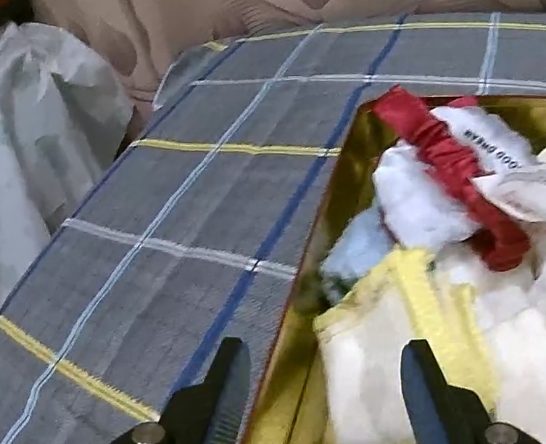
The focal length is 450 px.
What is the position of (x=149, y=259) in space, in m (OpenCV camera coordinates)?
(-0.089, 0.026, 0.309)

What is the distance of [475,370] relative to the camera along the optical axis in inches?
5.40

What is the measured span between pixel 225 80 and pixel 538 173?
0.39 m

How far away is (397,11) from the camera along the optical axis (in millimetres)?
464

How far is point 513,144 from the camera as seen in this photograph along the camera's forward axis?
0.629ft

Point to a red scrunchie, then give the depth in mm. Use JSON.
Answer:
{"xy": [446, 172], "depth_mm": 197}

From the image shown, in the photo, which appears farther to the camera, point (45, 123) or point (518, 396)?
point (45, 123)

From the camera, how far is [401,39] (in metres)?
0.42

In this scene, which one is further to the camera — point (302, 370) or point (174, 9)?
point (174, 9)

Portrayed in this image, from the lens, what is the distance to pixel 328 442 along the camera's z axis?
18.1cm

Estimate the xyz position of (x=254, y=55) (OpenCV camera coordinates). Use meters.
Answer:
(-0.025, -0.197, 0.504)

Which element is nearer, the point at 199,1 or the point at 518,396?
the point at 518,396

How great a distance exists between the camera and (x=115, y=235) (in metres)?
0.34

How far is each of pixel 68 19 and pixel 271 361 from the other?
777mm

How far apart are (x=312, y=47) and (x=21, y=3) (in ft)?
1.97

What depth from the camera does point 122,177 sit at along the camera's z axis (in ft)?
1.32

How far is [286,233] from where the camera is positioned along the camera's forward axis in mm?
284

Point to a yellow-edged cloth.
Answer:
[390,352]

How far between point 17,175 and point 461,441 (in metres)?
0.78
